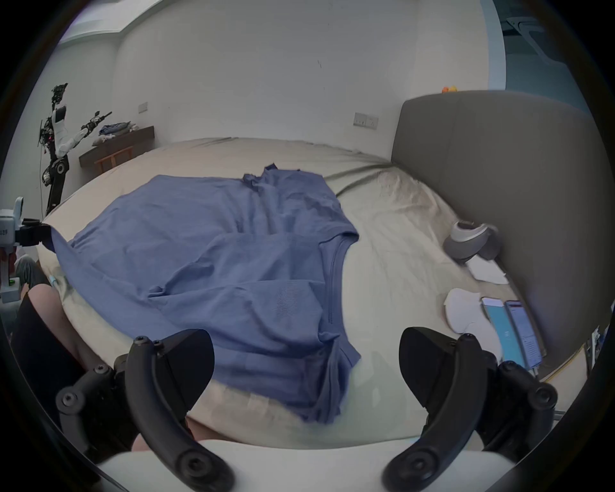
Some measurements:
How much further from the lens than the point at (397,384) is the point at (218,119)?
a. 13.1 centimeters
b. 101.2 centimeters
c. 25.9 centimeters
d. 51.2 centimeters
b
How much further from the lens than the point at (301,400) is the point at (240,168)?
a. 209.0 centimeters
b. 449.3 centimeters
c. 97.2 centimeters
d. 45.2 centimeters
d
How much further from the lens than the point at (393,224) is the point at (423,155)?
a. 22.5 centimeters
b. 34.5 centimeters
c. 53.1 centimeters
b
Estimate how far from the lens the point at (176,190) is.
a. 164.7 centimeters
b. 81.8 centimeters
c. 40.6 centimeters
c
